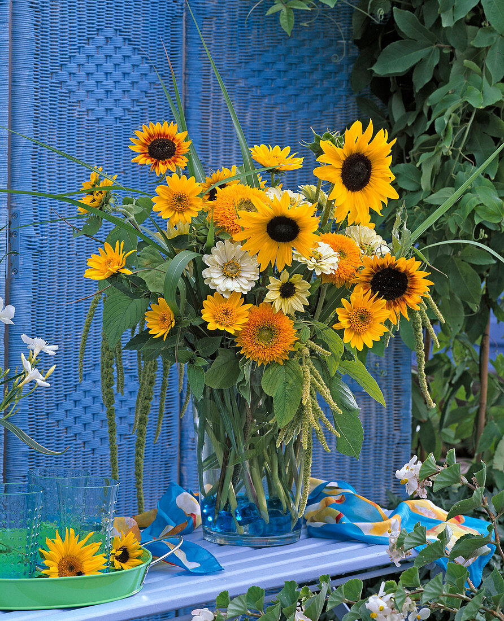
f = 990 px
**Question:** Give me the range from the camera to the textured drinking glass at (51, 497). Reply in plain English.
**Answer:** The depth of the textured drinking glass at (51, 497) is 49.9 inches.

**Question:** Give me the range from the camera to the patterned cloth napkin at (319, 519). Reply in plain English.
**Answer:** The depth of the patterned cloth napkin at (319, 519) is 57.8 inches.

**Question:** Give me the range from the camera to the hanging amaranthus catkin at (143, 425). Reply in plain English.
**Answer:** The depth of the hanging amaranthus catkin at (143, 425) is 54.1 inches.

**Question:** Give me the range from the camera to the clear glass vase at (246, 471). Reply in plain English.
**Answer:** The depth of the clear glass vase at (246, 471) is 52.8 inches.

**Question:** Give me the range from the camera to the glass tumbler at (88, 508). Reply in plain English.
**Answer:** The depth of the glass tumbler at (88, 508) is 48.9 inches.

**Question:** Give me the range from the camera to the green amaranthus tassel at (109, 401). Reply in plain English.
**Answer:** The depth of the green amaranthus tassel at (109, 401) is 53.5 inches.

